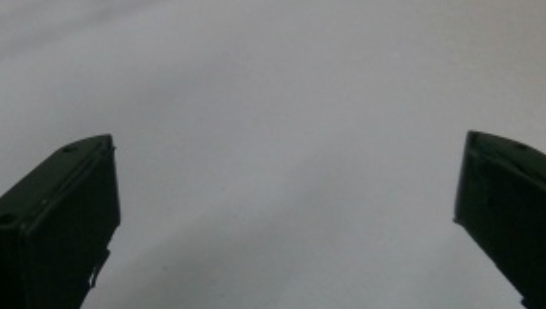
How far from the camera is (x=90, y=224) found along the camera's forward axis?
7.8cm

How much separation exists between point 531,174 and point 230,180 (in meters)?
0.096

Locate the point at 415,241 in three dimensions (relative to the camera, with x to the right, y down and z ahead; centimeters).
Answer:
(4.8, 3.0, 14.7)

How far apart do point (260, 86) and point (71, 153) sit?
0.348ft

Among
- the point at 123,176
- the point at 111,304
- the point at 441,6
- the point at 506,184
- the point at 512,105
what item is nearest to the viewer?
the point at 506,184

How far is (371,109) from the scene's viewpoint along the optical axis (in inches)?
7.04

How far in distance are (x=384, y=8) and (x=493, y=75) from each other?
6.3 cm

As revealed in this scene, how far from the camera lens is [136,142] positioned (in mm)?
152

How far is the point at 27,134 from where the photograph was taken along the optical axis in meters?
0.147

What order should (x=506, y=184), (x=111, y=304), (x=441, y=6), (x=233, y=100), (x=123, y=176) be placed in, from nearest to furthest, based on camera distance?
(x=506, y=184)
(x=111, y=304)
(x=123, y=176)
(x=233, y=100)
(x=441, y=6)

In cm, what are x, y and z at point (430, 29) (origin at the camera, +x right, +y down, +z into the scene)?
(8.1, -6.5, 21.6)

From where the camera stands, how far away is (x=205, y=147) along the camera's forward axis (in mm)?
156

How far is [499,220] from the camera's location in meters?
0.084

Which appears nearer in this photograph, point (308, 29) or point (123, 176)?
point (123, 176)

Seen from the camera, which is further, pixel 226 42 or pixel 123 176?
pixel 226 42

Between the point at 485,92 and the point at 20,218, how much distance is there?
0.195 meters

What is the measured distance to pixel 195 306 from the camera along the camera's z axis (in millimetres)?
124

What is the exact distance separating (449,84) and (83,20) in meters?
0.173

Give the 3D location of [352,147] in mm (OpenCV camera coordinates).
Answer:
(31, -3, 166)

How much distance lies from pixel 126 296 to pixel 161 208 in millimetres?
30

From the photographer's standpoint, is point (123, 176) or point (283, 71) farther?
point (283, 71)

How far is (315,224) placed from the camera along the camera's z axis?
0.477ft

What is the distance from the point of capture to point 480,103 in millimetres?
190
